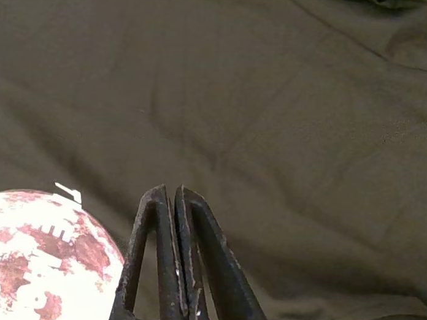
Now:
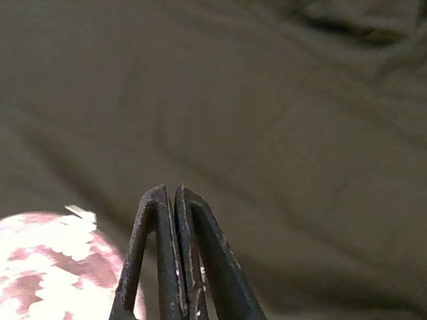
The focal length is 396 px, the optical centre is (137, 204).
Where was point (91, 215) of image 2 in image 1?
[80, 194]
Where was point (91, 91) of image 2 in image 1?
[81, 60]
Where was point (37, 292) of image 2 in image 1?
[24, 275]
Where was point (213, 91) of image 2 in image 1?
[213, 61]
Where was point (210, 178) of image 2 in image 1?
[207, 155]
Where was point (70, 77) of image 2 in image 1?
[58, 44]
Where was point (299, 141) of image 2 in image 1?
[303, 117]
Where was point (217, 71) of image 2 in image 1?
[217, 39]
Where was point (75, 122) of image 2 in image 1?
[64, 93]
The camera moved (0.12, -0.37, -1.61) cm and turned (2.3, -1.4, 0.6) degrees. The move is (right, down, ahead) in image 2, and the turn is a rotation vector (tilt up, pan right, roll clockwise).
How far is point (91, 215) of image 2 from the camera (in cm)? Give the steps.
In image 1: (80, 194)
Lens distortion: small
Corrected for the turn = (80, 194) rotated by (-2.3, 1.4, -0.6) degrees = (90, 210)
Disparity in y = 210 - 215 = -5 px, too small to triangulate
Depth ≈ 26.9 cm
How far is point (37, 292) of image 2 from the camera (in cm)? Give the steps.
In image 1: (24, 275)
Lens distortion: small
Corrected for the turn = (24, 275) rotated by (-2.3, 1.4, -0.6) degrees = (34, 292)
Disparity in x = 34 - 37 = -3 px, too small to triangulate
Depth ≈ 28.0 cm
